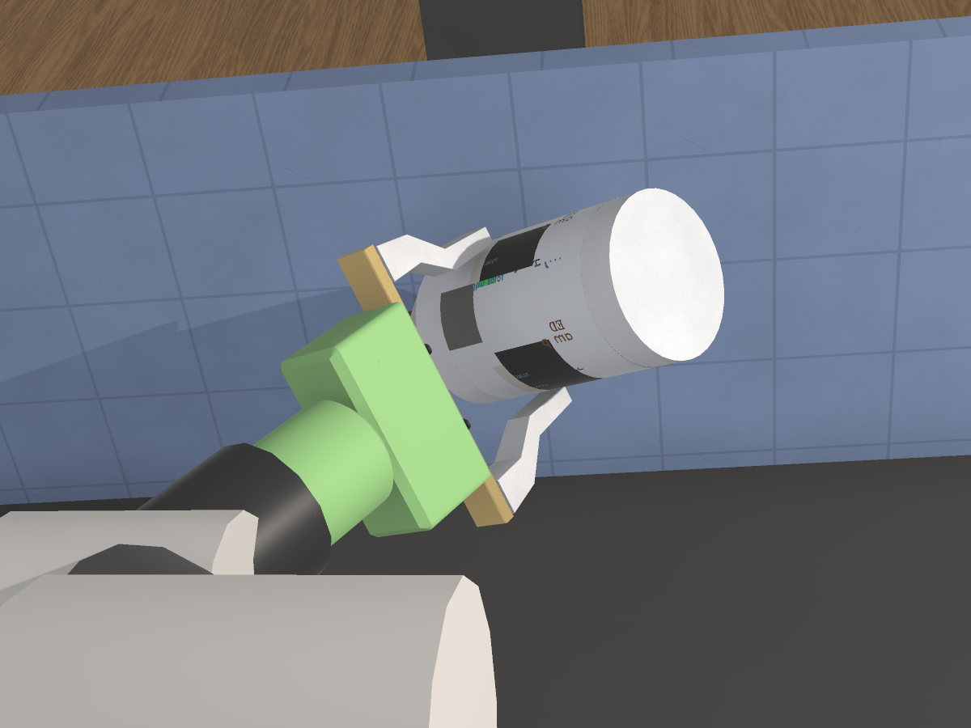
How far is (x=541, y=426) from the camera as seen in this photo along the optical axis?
63.2 cm

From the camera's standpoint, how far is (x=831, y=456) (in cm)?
76.0

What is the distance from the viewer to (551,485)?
0.771 meters

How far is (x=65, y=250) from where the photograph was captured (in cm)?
71.2

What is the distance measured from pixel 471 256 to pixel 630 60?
4.43 inches

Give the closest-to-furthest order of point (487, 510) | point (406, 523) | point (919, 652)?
point (406, 523)
point (487, 510)
point (919, 652)

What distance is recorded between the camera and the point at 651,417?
75.2 cm

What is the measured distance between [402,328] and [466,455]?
0.056 m

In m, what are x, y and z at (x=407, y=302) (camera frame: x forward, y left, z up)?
(0.719, 0.037, 0.030)

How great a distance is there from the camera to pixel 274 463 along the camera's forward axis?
1.699 ft

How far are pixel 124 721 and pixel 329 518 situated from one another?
0.283 meters

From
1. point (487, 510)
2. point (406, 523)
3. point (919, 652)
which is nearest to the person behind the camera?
point (406, 523)

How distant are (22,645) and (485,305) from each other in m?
0.371

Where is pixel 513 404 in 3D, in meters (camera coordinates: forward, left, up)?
(0.751, -0.014, -0.020)

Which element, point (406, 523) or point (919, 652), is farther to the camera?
point (919, 652)

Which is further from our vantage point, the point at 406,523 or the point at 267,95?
the point at 267,95

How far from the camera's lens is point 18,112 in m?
0.671

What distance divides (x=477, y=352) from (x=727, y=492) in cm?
19.2

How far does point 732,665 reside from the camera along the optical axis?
659 mm

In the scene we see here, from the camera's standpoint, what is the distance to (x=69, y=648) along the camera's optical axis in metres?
0.257

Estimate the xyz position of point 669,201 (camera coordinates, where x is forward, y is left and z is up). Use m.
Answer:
(0.596, -0.073, 0.064)

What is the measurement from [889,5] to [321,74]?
2503 mm
